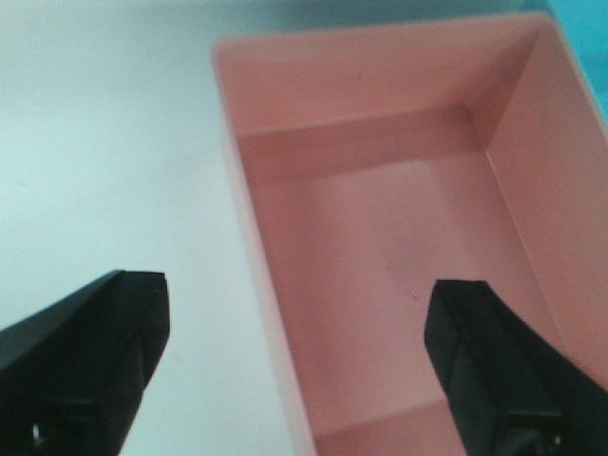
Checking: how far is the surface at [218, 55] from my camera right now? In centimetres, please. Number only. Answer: 24.9
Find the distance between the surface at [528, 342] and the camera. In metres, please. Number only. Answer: 0.089
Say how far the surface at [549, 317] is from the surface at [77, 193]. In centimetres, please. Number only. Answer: 33.7
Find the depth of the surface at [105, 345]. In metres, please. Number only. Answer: 0.087
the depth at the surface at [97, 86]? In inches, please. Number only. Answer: 13.0
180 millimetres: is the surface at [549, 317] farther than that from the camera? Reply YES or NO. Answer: YES
